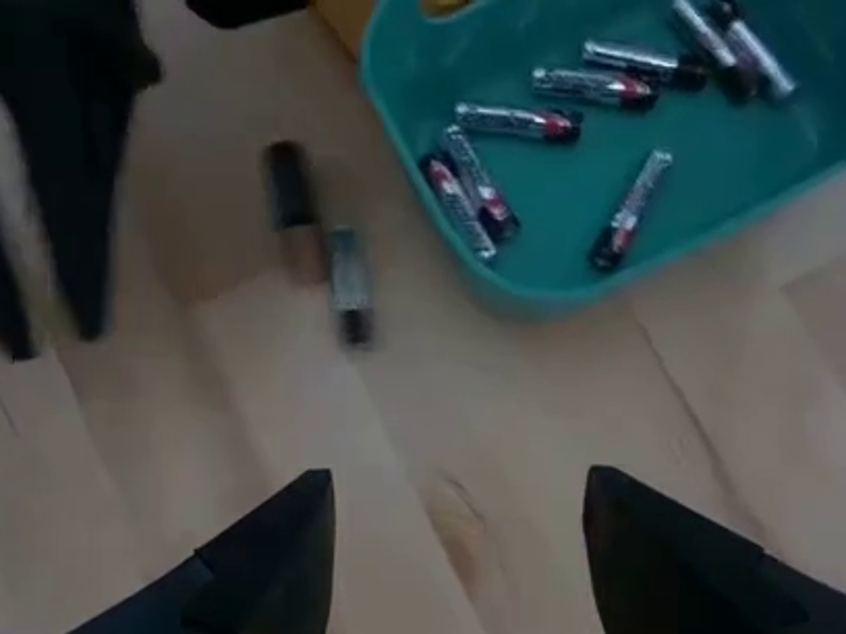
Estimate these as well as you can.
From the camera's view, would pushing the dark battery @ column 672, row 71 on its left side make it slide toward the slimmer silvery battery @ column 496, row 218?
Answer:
No.
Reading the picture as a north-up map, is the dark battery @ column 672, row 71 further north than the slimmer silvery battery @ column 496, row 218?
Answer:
Yes.
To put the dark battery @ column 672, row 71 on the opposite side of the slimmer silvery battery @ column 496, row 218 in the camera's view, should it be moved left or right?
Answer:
Left.
